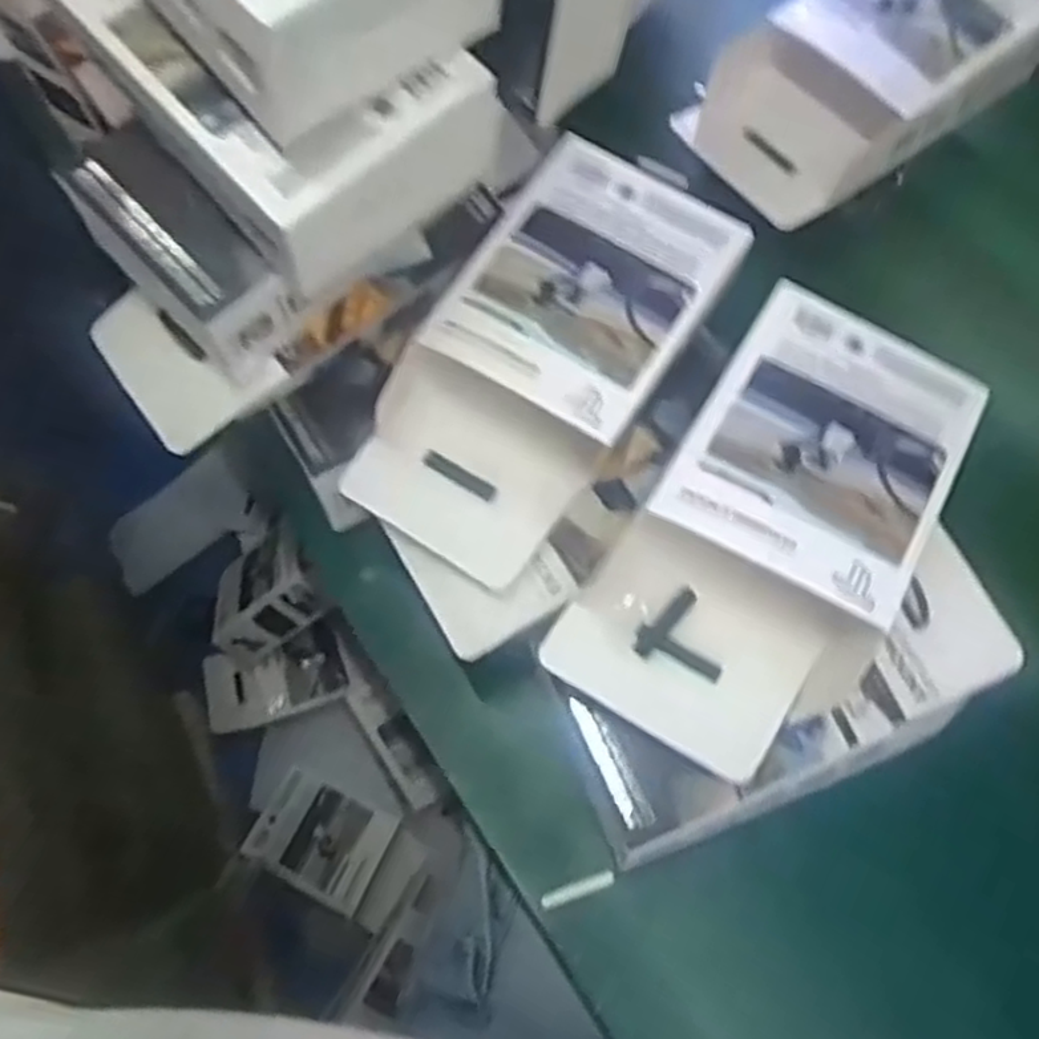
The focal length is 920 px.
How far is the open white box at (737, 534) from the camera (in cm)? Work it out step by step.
Opposite edges: (911, 344), (653, 739)
Physical span ≈ 26.3 cm
Apparent span = √((911 - 653)² + (739 - 344)²) = 472 px
Depth = focal length × physical span / apparent span = 920 × 26.3 / 472 = 51.3 cm
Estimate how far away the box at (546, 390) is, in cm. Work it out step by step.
Opposite edges: (655, 178), (414, 540)
Physical span ≈ 26.5 cm
Apparent span = √((655 - 414)² + (540 - 178)²) = 435 px
Depth = focal length × physical span / apparent span = 920 × 26.5 / 435 = 56.0 cm
